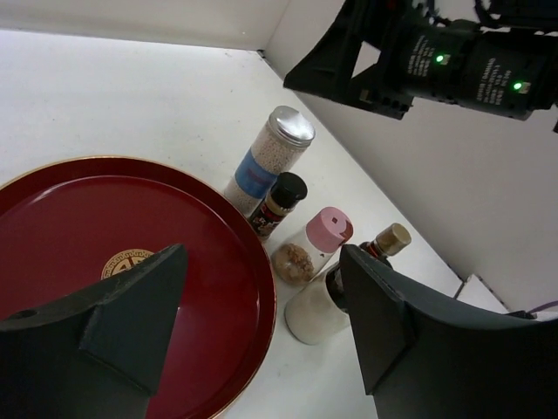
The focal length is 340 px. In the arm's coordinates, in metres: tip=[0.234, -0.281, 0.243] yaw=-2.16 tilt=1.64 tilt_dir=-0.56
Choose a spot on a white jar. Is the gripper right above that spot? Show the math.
White jar: pixel (314, 315)
Spot straight below the gripper: (142, 393)
Gap right in the image ≈ 0.154 m
Gap up in the image ≈ 0.087 m
Image right, in the arm's axes = (cos(yaw), sin(yaw)) = (cos(-2.16), sin(-2.16)) = (-0.556, -0.831)
Image up, in the arm's axes = (-sin(yaw), cos(yaw)) = (0.831, -0.556)
Move = gap right * image right + gap up * image up = 0.154 * (-0.556, -0.831) + 0.087 * (0.831, -0.556) = (-0.013, -0.176) m
New position = tip + move = (0.234, -0.281) + (-0.013, -0.176) = (0.221, -0.457) m
Distance to move = sqrt((-0.013)^2 + (-0.176)^2) = 0.176 m
Lined up (within 0.02 m)? 0.176 >= 0.02, so no
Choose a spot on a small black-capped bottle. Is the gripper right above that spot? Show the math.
Small black-capped bottle: pixel (277, 203)
Spot straight below the gripper: (142, 393)
Gap right in the image ≈ 0.089 m
Gap up in the image ≈ 0.200 m
Image right, in the arm's axes = (cos(yaw), sin(yaw)) = (cos(-2.16), sin(-2.16)) = (-0.556, -0.831)
Image up, in the arm's axes = (-sin(yaw), cos(yaw)) = (0.831, -0.556)
Move = gap right * image right + gap up * image up = 0.089 * (-0.556, -0.831) + 0.200 * (0.831, -0.556) = (0.117, -0.185) m
New position = tip + move = (0.234, -0.281) + (0.117, -0.185) = (0.351, -0.466) m
Distance to move = sqrt(0.117^2 + (-0.185)^2) = 0.219 m
Lined up (within 0.02 m)? 0.219 >= 0.02, so no
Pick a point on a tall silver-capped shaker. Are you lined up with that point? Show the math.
Tall silver-capped shaker: pixel (271, 157)
Spot straight below the gripper: (142, 393)
Gap right in the image ≈ 0.064 m
Gap up in the image ≈ 0.237 m
Image right, in the arm's axes = (cos(yaw), sin(yaw)) = (cos(-2.16), sin(-2.16)) = (-0.556, -0.831)
Image up, in the arm's axes = (-sin(yaw), cos(yaw)) = (0.831, -0.556)
Move = gap right * image right + gap up * image up = 0.064 * (-0.556, -0.831) + 0.237 * (0.831, -0.556) = (0.161, -0.185) m
New position = tip + move = (0.234, -0.281) + (0.161, -0.185) = (0.395, -0.466) m
Distance to move = sqrt(0.161^2 + (-0.185)^2) = 0.245 m
Lined up (within 0.02 m)? 0.245 >= 0.02, so no
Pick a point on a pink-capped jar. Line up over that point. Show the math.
Pink-capped jar: pixel (314, 245)
Spot straight below the gripper: (142, 393)
Gap right in the image ≈ 0.143 m
Gap up in the image ≈ 0.162 m
Image right, in the arm's axes = (cos(yaw), sin(yaw)) = (cos(-2.16), sin(-2.16)) = (-0.556, -0.831)
Image up, in the arm's axes = (-sin(yaw), cos(yaw)) = (0.831, -0.556)
Move = gap right * image right + gap up * image up = 0.143 * (-0.556, -0.831) + 0.162 * (0.831, -0.556) = (0.055, -0.209) m
New position = tip + move = (0.234, -0.281) + (0.055, -0.209) = (0.289, -0.490) m
Distance to move = sqrt(0.055^2 + (-0.209)^2) = 0.216 m
Lined up already (within 0.02 m)? 0.216 >= 0.02, so no
